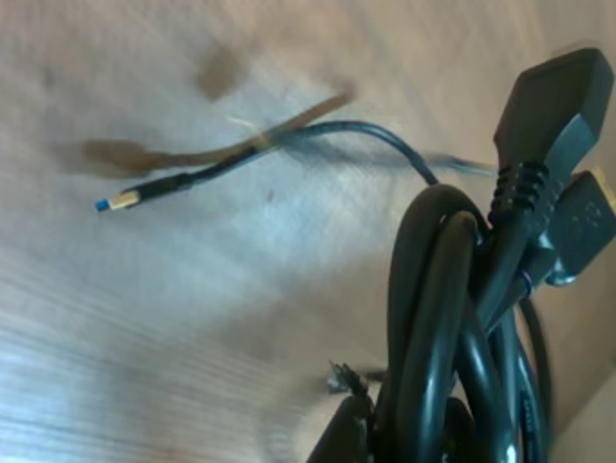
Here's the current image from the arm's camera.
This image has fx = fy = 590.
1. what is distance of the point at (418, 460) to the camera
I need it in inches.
3.1 in
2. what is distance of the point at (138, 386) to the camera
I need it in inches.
13.4 in
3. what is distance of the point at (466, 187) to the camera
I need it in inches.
15.7 in
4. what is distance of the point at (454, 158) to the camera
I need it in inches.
14.8 in
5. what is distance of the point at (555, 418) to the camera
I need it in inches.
32.7 in
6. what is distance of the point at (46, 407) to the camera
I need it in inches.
12.4 in
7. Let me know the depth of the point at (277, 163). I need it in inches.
12.0 in
